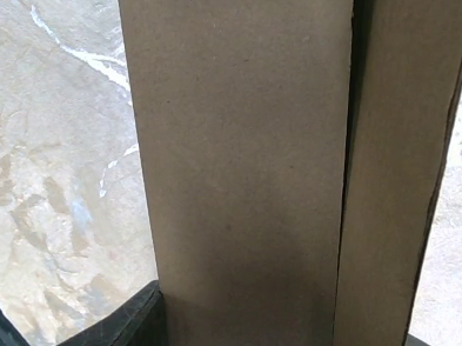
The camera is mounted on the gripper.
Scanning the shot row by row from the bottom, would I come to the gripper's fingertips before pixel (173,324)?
no
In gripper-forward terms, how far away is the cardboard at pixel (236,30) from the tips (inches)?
0.3 in
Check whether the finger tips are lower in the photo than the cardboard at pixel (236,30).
yes
